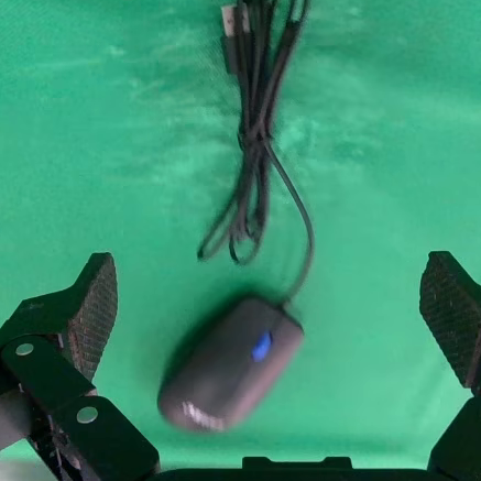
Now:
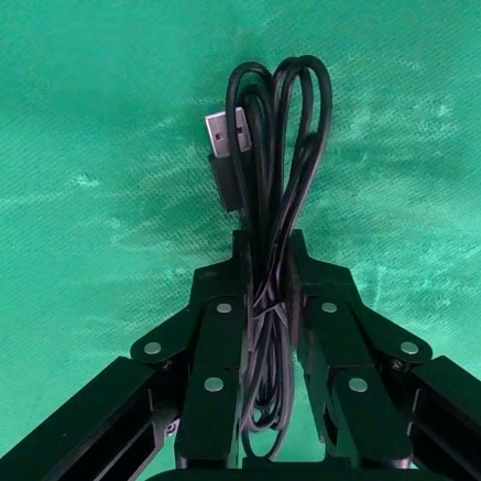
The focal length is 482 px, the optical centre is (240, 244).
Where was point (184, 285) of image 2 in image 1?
[179, 130]
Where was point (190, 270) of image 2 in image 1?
[184, 119]
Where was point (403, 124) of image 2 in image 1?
[327, 19]
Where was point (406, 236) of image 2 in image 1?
[331, 100]
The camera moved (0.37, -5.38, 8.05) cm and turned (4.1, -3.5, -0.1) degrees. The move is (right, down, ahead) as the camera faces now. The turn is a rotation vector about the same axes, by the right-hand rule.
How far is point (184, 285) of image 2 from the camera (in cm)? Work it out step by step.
Same point in image 1: (179, 130)
Lens distortion: small
Without the rotation = (179, 130) rotated by (-4.1, 3.5, 0.1) degrees = (210, 166)
Shift in y = 166 - 285 = -119 px
Pixels from centre = 166 - 244 = -78 px
Depth = (focal length · move down - pixels from centre · move ahead) / shift = (482 · (-5.38) - (-78) · 8.05) / (-119) = (-2593.16 - (-627.9)) / (-119) = -1965.26 / (-119) = 16.5 cm
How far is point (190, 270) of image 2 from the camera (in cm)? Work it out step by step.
Same point in image 1: (184, 119)
Lens distortion: small
Without the rotation = (184, 119) rotated by (-4.1, 3.5, 0.1) degrees = (215, 156)
Shift in y = 156 - 270 = -114 px
Pixels from centre = 156 - 244 = -88 px
Depth = (focal length · move down - pixels from centre · move ahead) / shift = (482 · (-5.38) - (-88) · 8.05) / (-114) = (-2593.16 - (-708.4)) / (-114) = -1884.76 / (-114) = 16.5 cm
